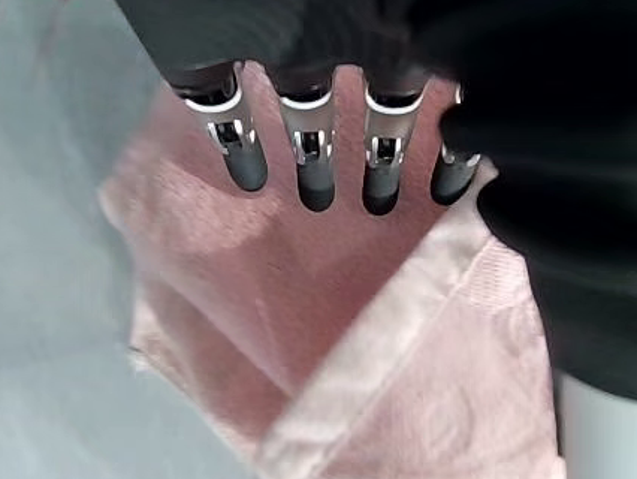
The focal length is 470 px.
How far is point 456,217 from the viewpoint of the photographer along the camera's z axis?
177 mm

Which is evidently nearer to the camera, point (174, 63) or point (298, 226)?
point (174, 63)

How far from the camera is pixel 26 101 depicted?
34.3 cm

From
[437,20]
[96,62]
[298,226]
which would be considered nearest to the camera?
[437,20]

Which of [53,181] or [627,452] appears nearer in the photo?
[627,452]

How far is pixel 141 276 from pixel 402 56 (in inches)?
10.15

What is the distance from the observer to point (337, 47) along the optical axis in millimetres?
88

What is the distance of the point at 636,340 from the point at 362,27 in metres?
0.063

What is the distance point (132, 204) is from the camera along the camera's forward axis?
0.284 m

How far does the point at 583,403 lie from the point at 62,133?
347 millimetres

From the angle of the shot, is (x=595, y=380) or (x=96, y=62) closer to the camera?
(x=595, y=380)

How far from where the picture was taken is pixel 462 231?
176 millimetres

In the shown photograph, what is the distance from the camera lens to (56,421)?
0.359 m

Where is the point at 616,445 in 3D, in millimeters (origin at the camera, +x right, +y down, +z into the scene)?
(49, 34, 71)

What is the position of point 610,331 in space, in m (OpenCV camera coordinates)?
(0.041, 0.013, 0.062)

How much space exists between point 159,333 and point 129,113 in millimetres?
136

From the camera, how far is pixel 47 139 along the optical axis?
0.338 m

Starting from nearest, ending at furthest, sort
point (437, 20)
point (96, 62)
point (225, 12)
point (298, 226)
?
point (437, 20), point (225, 12), point (298, 226), point (96, 62)

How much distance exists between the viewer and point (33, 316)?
359 millimetres

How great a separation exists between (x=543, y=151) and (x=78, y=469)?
0.404 meters

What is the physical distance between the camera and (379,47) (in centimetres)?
8.5

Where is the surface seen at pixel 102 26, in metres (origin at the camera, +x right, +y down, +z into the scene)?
(-0.130, -0.129, 0.310)

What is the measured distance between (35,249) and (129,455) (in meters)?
0.160
